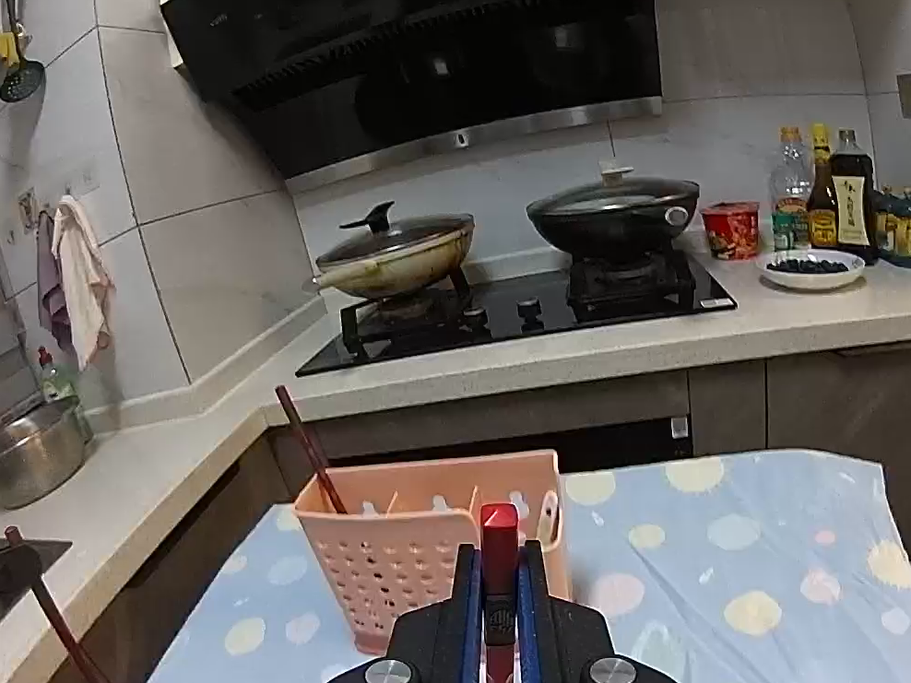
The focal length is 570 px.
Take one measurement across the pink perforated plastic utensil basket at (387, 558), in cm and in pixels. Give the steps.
True size ≈ 18.9 cm
Edge pixels: (325, 574), (557, 468)
Size in the image = √((557 − 325)² + (574 − 468)²) = 255 px
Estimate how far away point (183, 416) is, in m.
0.923
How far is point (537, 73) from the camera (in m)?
1.005
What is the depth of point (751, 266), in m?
1.016
